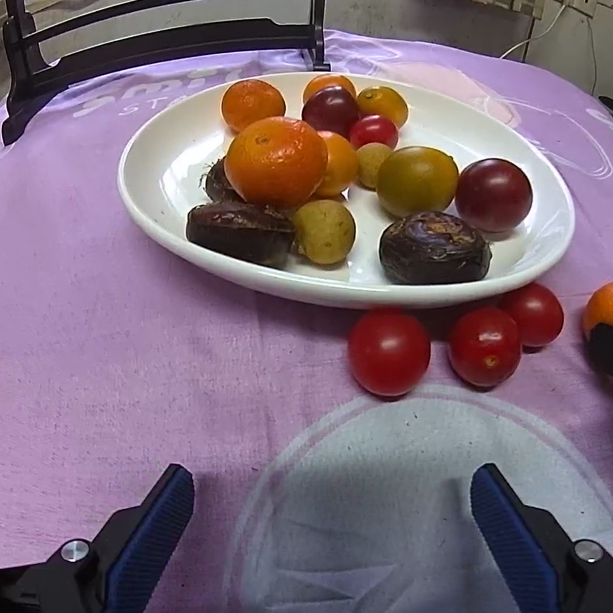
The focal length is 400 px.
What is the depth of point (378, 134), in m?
0.209
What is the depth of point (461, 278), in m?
0.143
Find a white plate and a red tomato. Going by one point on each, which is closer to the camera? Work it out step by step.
White plate: pixel (166, 159), depth ≈ 19.9 cm
Red tomato: pixel (389, 346), depth ≈ 13.2 cm
Depths: 13.2 < 19.9
Answer: red tomato
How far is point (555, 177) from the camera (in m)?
0.194
